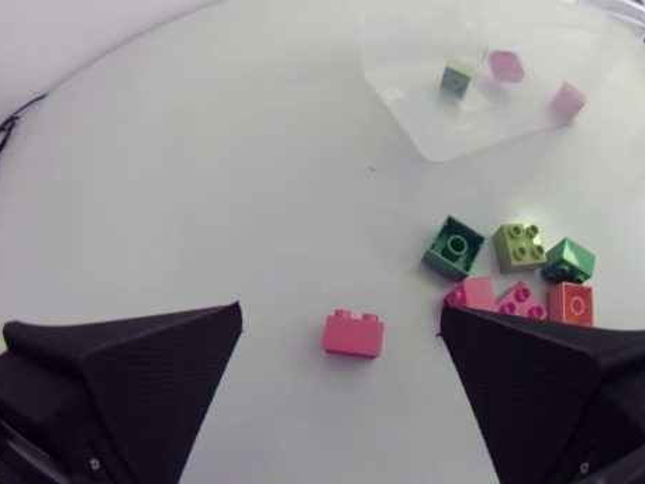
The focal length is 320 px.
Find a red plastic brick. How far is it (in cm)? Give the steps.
Position in the image: (351, 336)
Endpoints: (324, 329), (382, 337)
Span in pixels = √((382 - 324)² + (337 - 329)²) = 59 px
Physical span ≈ 3.2 cm
Distance = focal length × physical span / span in pixels = 320 × 3.2 / 59 = 17.4 cm
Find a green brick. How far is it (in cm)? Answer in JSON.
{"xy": [455, 246], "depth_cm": 20.5}
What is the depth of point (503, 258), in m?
0.205
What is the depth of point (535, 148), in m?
0.262
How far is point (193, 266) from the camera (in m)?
0.215
